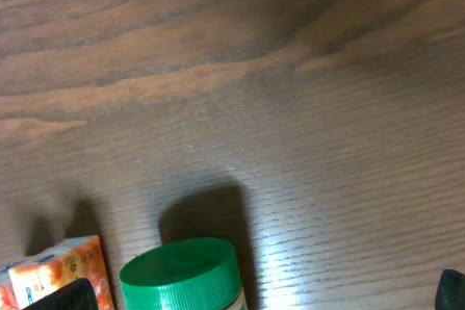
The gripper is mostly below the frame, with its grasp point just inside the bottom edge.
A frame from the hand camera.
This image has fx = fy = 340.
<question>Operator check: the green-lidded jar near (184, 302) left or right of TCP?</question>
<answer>Left.</answer>
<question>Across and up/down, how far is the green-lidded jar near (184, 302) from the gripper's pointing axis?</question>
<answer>Left 3.5 centimetres, then down 4.7 centimetres.</answer>
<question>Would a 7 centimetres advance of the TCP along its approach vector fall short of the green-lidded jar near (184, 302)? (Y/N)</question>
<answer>N.</answer>
